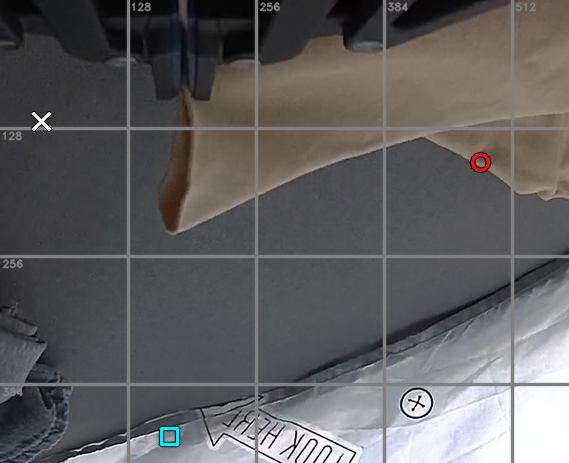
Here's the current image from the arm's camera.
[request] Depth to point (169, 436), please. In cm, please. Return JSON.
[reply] {"result_cm": 44.6}
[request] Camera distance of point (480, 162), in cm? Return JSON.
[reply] {"result_cm": 32.6}
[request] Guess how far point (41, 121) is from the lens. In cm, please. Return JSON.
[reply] {"result_cm": 21.7}
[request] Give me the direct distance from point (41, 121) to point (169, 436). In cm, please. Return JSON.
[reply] {"result_cm": 31.8}
